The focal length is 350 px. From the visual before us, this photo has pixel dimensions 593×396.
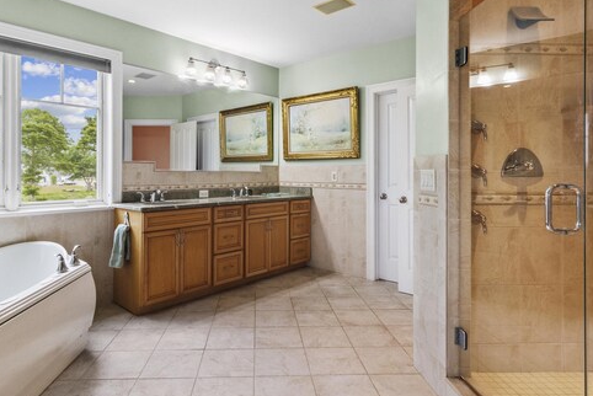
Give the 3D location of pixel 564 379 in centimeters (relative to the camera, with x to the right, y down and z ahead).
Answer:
(148, 100, 214)

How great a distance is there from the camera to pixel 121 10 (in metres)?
2.78

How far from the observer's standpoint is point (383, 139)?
3.85 metres

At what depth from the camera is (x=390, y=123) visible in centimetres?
379

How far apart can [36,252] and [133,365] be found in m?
1.09

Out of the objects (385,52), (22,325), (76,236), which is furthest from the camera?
(385,52)

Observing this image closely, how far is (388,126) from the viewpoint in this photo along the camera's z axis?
12.5 ft

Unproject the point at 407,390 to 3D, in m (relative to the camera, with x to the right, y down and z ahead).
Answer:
(0.59, 1.03, 2.01)

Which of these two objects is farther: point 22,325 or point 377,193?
point 377,193

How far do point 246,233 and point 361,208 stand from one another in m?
1.31

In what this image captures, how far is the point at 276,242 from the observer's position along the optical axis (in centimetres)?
390

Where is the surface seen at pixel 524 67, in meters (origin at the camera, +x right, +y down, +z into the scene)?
(1.33, -0.77, 2.11)

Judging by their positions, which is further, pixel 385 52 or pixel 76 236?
pixel 385 52

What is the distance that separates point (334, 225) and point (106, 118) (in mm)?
2653

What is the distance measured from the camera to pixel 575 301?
220 centimetres

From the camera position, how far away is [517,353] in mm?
2221

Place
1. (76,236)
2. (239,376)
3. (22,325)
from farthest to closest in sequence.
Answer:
(76,236) > (239,376) > (22,325)

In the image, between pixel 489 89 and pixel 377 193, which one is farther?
pixel 377 193

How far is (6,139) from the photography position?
2473mm

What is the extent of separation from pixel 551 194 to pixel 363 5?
6.49 ft

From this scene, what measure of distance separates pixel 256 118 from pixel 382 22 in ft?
5.96

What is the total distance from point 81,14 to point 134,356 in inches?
106

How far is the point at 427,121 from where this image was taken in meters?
2.05
